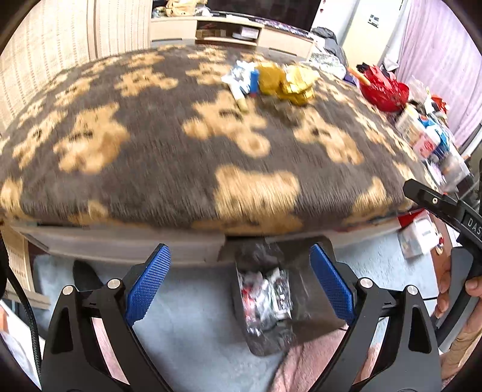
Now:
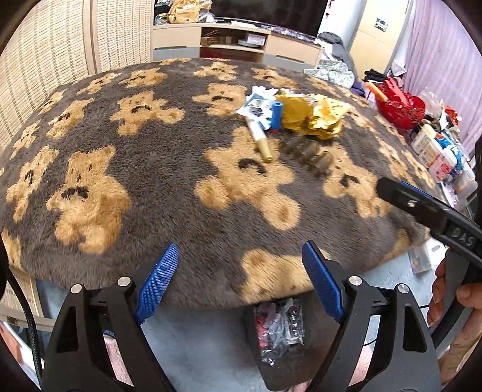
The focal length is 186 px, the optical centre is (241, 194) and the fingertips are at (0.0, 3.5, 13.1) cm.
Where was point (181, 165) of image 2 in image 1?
[172, 113]
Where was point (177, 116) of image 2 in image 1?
[172, 84]
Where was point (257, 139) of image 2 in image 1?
[237, 98]
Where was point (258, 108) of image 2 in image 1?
[240, 77]
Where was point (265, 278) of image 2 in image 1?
[235, 186]
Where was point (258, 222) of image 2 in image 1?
[232, 148]
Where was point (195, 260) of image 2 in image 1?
[176, 171]
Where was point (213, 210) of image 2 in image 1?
[195, 139]
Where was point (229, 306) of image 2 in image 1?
[203, 219]
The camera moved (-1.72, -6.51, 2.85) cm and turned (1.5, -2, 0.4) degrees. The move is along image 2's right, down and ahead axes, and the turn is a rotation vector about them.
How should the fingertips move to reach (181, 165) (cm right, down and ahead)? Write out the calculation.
In image 1: (172, 113)
Lens distortion: too large to triangulate
Depth by eye ≈ 17.7 cm
Right of the camera ≈ -6.0 cm
Down from the camera ≈ -2.8 cm
Offset = (right, down, depth) − fingertips = (-6.0, -2.8, 17.7) − (0.0, 3.5, 13.1) = (-6.0, -6.3, 4.6) cm
Between the fingers? no
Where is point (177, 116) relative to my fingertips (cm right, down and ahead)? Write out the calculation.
In image 1: (172, 84)
Lens distortion: too large to triangulate
Depth by eye ≈ 22.6 cm
Right of the camera ≈ -8.6 cm
Down from the camera ≈ -10.5 cm
Offset = (right, down, depth) − fingertips = (-8.6, -10.5, 22.6) − (0.0, 3.5, 13.1) = (-8.6, -14.0, 9.5) cm
Between the fingers? no
